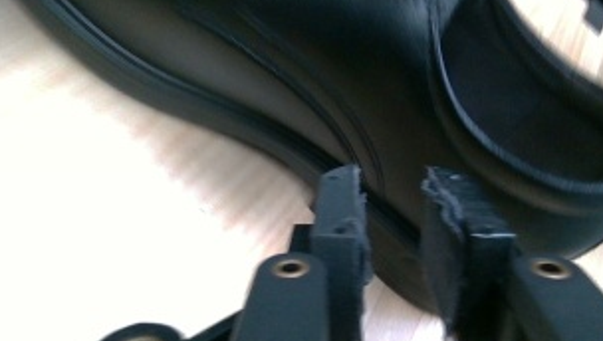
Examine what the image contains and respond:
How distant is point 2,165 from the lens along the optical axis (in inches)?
5.87

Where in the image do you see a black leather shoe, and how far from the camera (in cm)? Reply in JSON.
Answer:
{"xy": [326, 48], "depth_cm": 12.8}

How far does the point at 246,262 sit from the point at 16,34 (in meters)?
0.120

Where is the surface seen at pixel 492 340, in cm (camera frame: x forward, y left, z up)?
(7.6, -3.6, -3.2)

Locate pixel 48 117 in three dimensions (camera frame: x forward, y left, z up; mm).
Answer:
(162, 88, 18)

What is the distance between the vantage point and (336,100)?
0.131m

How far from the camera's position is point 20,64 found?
168mm

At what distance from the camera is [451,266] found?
7.9 centimetres

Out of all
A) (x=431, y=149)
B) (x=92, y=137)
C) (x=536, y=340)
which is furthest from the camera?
(x=92, y=137)

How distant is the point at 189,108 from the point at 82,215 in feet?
0.178

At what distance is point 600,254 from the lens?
233 mm

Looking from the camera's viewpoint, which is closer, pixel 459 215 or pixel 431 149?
pixel 459 215

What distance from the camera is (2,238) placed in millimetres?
139

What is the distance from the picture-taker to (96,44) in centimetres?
16.8

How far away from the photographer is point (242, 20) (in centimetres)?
13.4

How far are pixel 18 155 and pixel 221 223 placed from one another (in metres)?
0.069

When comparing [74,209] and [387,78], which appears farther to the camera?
[74,209]

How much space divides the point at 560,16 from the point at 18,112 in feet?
1.290
